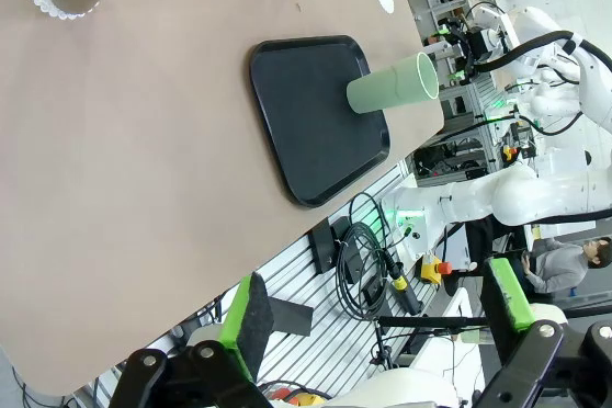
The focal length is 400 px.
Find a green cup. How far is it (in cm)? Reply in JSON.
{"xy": [394, 88], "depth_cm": 69.7}
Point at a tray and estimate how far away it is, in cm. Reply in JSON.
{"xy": [313, 115], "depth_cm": 65.5}
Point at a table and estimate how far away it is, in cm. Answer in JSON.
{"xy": [155, 143], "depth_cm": 40.9}
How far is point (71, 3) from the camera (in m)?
0.316
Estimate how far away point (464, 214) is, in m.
1.035
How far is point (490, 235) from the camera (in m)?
2.411
